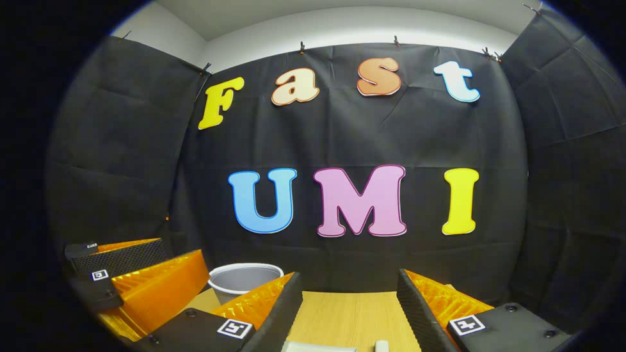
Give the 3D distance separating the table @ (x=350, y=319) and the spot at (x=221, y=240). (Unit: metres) About 0.419 meters.
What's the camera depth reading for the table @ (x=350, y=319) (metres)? About 0.295 meters.
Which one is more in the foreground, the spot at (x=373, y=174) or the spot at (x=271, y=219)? The spot at (x=373, y=174).
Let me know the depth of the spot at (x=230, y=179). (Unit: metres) About 0.526 meters.
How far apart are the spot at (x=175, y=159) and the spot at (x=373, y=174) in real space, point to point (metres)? About 0.675 meters.
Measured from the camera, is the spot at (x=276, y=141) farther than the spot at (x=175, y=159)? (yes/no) No.
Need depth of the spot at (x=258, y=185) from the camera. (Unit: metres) About 0.497 meters.
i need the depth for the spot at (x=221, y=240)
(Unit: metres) About 0.528 meters.
